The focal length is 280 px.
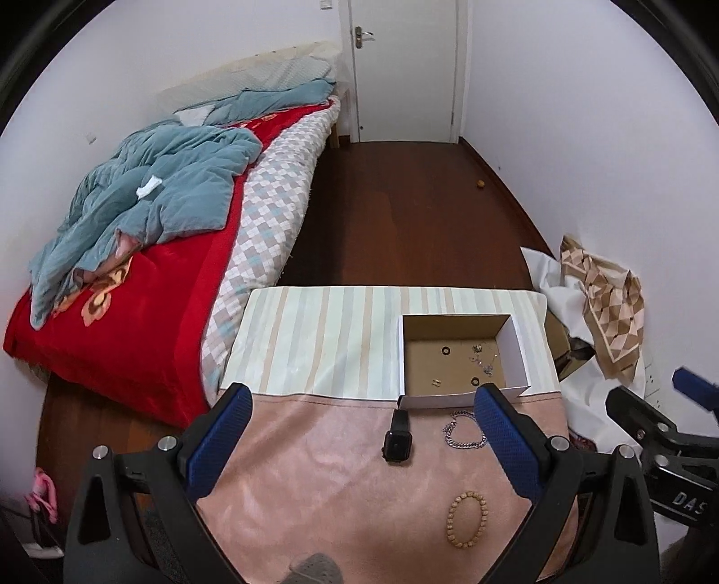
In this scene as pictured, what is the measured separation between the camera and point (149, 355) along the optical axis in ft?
1.259

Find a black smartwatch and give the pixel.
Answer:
(398, 438)

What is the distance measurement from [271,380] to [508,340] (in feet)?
1.238

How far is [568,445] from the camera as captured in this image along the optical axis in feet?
0.198

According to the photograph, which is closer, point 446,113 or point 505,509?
point 505,509

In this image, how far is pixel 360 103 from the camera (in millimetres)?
1753

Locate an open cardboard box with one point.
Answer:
(454, 397)

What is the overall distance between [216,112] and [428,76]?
1608mm

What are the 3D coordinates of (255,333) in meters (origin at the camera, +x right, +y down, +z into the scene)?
(-0.188, 0.050, 0.463)

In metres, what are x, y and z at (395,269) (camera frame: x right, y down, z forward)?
(0.142, -0.151, 1.145)

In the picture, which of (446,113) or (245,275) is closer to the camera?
(245,275)

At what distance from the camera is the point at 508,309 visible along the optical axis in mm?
468

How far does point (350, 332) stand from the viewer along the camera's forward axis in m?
0.454

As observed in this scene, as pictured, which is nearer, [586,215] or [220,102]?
[586,215]

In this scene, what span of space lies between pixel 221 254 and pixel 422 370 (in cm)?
46.1

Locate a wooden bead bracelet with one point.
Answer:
(467, 519)

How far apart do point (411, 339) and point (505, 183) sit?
5.012ft

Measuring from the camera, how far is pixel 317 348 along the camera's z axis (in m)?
0.443

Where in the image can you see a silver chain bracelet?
(465, 431)

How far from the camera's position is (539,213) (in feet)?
3.722

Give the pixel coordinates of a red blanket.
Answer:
[121, 324]

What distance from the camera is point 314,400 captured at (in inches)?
15.04
